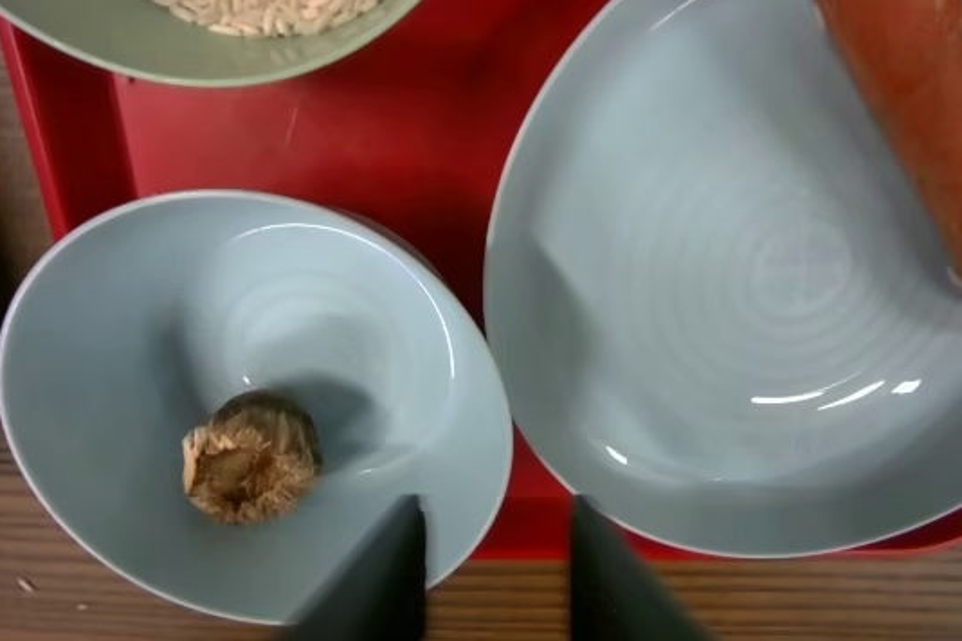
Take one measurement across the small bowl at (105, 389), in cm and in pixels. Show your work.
True span ≈ 11.1 cm
Edges: (18, 461), (484, 341)
Apparent span = √((484 − 18)² + (461 − 341)²) = 481 px
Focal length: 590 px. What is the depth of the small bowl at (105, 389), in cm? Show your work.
Distance = focal length × true span / apparent span = 590 × 11.1 / 481 = 13.6 cm
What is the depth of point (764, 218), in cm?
16.4
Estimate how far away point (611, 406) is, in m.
0.184
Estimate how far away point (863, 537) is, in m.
0.184
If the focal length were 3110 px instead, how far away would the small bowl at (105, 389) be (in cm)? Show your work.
Distance = focal length × true span / apparent span = 3110 × 11.1 / 481 = 71.8 cm
